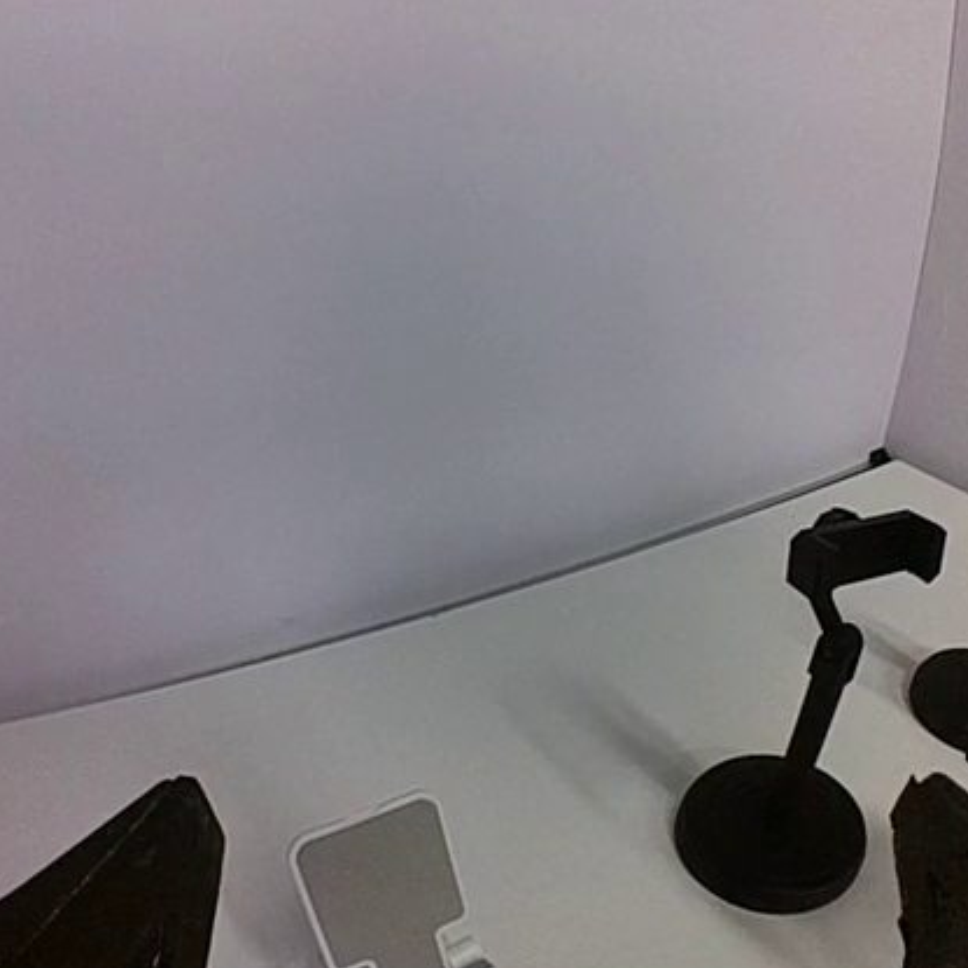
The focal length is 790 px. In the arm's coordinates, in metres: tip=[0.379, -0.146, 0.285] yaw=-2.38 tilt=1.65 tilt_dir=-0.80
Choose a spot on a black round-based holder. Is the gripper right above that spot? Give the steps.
Black round-based holder: pixel (768, 829)
Going straight down, the gripper lands: below the image
Offset right in the image: about 0.137 m
Offset up in the image: about 0.222 m
Image right, in the arm's axes = (cos(yaw), sin(yaw)) = (cos(-2.38), sin(-2.38)) = (-0.724, -0.690)
Image up, in the arm's axes = (-sin(yaw), cos(yaw)) = (0.690, -0.724)
Move = offset right * image right + offset up * image up = 0.137 * (-0.724, -0.690) + 0.222 * (0.690, -0.724) = (0.054, -0.255) m
New position = tip + move = (0.379, -0.146) + (0.054, -0.255) = (0.433, -0.401) m
Length of the move = sqrt(0.054^2 + (-0.255)^2) = 0.261 m
Lined up (within 0.02 m)? 0.261 >= 0.02, so no
